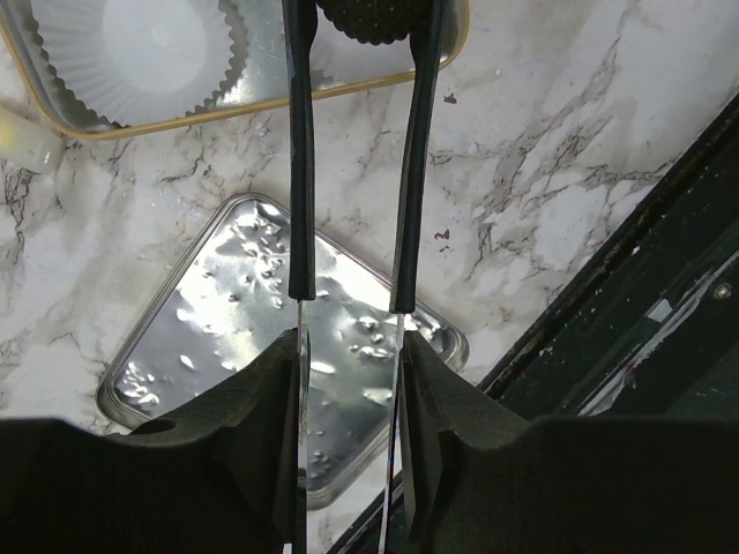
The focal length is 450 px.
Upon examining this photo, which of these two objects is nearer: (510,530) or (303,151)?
(510,530)

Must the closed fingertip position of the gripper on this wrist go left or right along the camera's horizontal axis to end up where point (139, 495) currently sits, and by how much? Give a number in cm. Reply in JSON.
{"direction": "left", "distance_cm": 1.9}

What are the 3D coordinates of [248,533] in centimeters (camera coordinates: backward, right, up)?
(-7.9, -2.2, -4.4)

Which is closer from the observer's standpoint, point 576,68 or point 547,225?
point 576,68

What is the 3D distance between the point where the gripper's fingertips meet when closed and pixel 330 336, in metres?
0.152

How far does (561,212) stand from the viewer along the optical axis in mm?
282

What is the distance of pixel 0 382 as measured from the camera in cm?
28.8

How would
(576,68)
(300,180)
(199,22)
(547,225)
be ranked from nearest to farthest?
(300,180), (199,22), (576,68), (547,225)

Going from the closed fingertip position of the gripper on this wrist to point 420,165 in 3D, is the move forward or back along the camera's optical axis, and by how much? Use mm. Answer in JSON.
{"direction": "back", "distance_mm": 21}

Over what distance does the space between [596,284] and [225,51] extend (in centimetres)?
26.4

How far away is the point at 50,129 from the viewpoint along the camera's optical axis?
0.235 metres

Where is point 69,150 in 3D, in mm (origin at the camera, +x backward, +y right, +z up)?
(-241, -163, 71)

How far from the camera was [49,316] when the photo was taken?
275 millimetres

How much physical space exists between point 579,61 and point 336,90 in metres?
0.146

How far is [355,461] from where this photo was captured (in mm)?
340

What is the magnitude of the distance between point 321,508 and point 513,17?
1.169ft

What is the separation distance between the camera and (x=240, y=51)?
22.2cm

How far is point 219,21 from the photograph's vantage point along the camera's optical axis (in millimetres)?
207

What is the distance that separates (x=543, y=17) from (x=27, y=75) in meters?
0.243

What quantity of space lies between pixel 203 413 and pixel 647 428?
0.069 m

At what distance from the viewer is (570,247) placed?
29.2 centimetres

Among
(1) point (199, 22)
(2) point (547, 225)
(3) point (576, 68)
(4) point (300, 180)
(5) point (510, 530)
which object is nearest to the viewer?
(5) point (510, 530)

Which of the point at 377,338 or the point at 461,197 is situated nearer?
the point at 461,197

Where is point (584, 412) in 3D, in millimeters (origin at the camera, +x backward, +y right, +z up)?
(-342, 161, -99)

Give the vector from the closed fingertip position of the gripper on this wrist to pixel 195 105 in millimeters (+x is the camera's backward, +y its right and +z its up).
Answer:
(-63, -77, 102)

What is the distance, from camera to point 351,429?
0.329m

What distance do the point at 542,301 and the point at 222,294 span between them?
20.9cm
